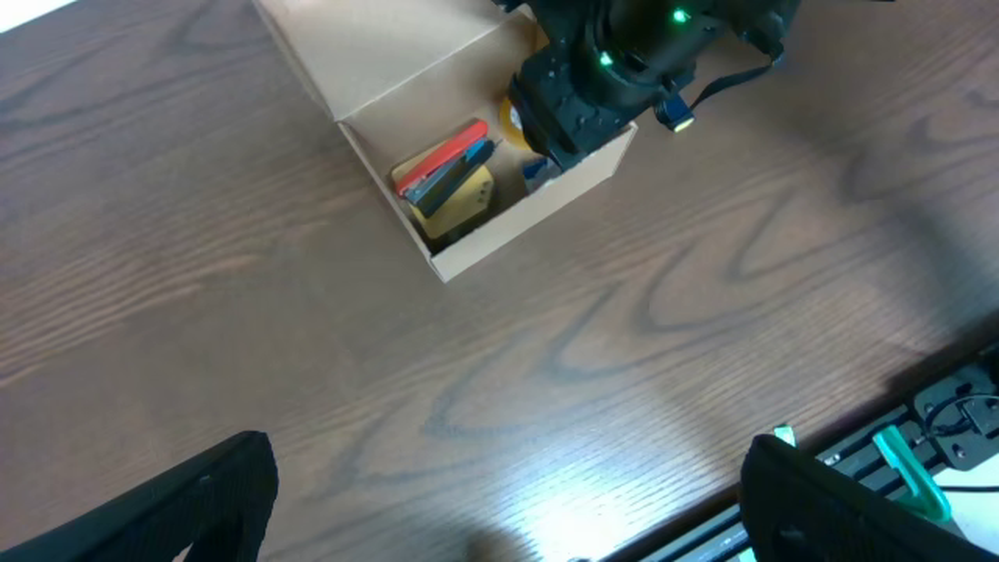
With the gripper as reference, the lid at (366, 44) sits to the left.
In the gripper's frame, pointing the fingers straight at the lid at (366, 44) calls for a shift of 0.11 m left and 0.06 m up.
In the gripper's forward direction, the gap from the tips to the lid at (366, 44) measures 0.38 m.
